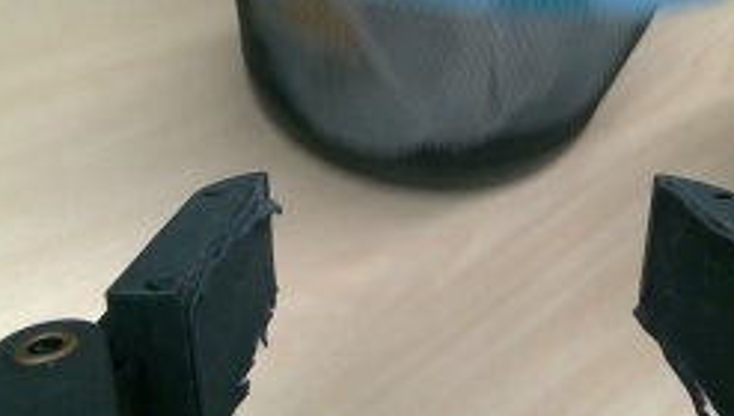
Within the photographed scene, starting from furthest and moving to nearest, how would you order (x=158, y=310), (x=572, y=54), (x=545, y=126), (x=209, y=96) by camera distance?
(x=209, y=96) → (x=545, y=126) → (x=572, y=54) → (x=158, y=310)

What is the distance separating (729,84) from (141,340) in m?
0.387

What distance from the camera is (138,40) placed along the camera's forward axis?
33.1 cm

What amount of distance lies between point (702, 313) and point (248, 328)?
0.061 meters

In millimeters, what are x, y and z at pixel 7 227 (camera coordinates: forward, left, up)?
(258, 138, -7)

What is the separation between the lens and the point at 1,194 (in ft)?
0.876

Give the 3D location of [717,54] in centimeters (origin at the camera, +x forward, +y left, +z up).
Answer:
(38.1, -21.6, 9.4)

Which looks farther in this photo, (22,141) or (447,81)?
(22,141)

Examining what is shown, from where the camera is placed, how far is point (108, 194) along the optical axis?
27.2 cm

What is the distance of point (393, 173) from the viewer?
28.7 centimetres

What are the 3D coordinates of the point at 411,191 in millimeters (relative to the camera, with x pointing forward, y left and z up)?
(288, -20, 7)

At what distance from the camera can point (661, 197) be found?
94 millimetres

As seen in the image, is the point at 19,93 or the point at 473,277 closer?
the point at 473,277

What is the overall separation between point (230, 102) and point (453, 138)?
0.110 m

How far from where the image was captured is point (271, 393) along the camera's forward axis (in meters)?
0.228

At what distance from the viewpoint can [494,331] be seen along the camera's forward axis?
250 mm

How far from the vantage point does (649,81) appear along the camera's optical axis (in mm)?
357

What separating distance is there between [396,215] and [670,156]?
15.2 centimetres

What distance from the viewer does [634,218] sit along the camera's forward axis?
0.293 meters

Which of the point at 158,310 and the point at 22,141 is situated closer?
the point at 158,310

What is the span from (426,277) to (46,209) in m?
0.154

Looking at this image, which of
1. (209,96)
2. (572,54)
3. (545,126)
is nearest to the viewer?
(572,54)
